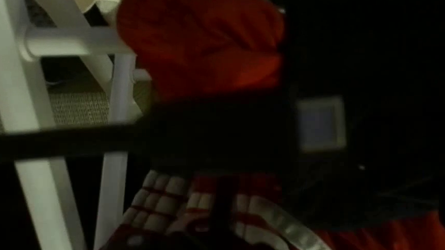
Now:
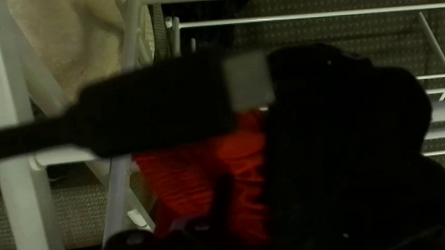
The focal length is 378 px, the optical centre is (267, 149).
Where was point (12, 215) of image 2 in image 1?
[3, 110]
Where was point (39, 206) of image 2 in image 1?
[33, 103]
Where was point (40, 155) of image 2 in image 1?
[33, 45]
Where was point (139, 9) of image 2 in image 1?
out of view
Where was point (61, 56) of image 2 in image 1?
out of view
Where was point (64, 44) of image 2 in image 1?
out of view
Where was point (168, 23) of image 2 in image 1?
out of view
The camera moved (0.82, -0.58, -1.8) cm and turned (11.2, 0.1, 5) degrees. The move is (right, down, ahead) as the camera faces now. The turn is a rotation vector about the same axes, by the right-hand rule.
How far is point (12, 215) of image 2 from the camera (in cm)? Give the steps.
In image 1: (3, 110)
Lens distortion: small
Without the rotation = (3, 110) rotated by (-11.2, -0.1, -5) degrees = (2, 207)
Parallax in x = 2 - 12 = -10 px
Pixels from centre = 2 - 267 = -265 px
Depth = (focal length · move right - pixels from centre · move ahead) / parallax = (378 · 0.82 - (-265) · (-1.8)) / (-10) = (309.96 - 477) / (-10) = -167.04 / (-10) = 16.7 cm
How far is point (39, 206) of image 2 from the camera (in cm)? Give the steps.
In image 1: (33, 103)
Lens distortion: small
Without the rotation = (33, 103) rotated by (-11.2, -0.1, -5) degrees = (32, 198)
Parallax in y = 198 - 206 = -8 px, too small to triangulate
Depth ≈ 16.1 cm
